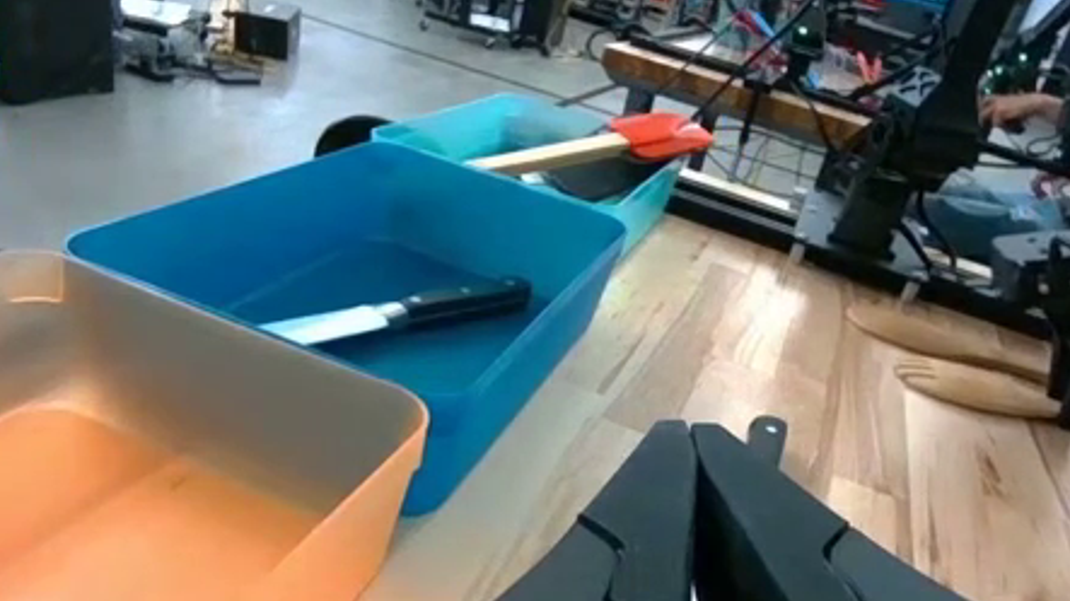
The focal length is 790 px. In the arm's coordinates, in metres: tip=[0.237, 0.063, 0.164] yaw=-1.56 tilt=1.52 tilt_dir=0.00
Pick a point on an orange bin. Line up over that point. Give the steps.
Orange bin: at (119, 464)
Spot straight below the gripper: below the image
Gap right in the image ~ -0.176 m
Gap up in the image ~ 0.170 m
Image right, in the arm's axes = (cos(yaw), sin(yaw)) = (cos(-1.56), sin(-1.56)) = (0.011, -1.000)
Image up, in the arm's axes = (-sin(yaw), cos(yaw)) = (1.000, 0.011)
Move = gap right * image right + gap up * image up = -0.176 * (0.011, -1.000) + 0.170 * (1.000, 0.011) = (0.168, 0.178) m
Goal = tip + move = (0.237, 0.063) + (0.168, 0.178) = (0.405, 0.241) m
Distance to move = sqrt(0.168**2 + 0.178**2) = 0.245 m
Lined up to begin with (within 0.02 m)? 0.245 >= 0.02, so no
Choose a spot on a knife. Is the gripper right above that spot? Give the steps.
Knife: at (501, 295)
Spot straight below the gripper: below the image
Gap right in the image ~ -0.056 m
Gap up in the image ~ 0.370 m
Image right, in the arm's axes = (cos(yaw), sin(yaw)) = (cos(-1.56), sin(-1.56)) = (0.011, -1.000)
Image up, in the arm's axes = (-sin(yaw), cos(yaw)) = (1.000, 0.011)
Move = gap right * image right + gap up * image up = -0.056 * (0.011, -1.000) + 0.370 * (1.000, 0.011) = (0.369, 0.060) m
Goal = tip + move = (0.237, 0.063) + (0.369, 0.060) = (0.606, 0.123) m
Distance to move = sqrt(0.369**2 + 0.060**2) = 0.374 m
Lined up (within 0.02 m)? 0.374 >= 0.02, so no
